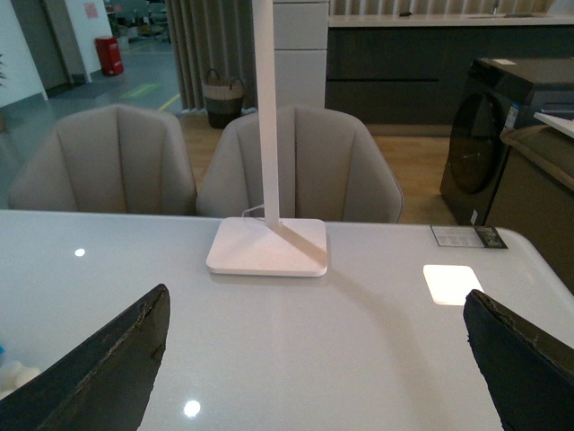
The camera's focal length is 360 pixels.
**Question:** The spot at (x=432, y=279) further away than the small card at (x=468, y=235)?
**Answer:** nope

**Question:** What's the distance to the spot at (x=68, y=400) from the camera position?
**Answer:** 6.1cm

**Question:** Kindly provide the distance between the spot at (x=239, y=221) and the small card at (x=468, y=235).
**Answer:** 47.7cm

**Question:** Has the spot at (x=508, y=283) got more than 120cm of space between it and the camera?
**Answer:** nope

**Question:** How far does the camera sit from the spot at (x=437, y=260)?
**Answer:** 67.9cm

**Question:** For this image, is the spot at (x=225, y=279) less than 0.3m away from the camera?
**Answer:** nope

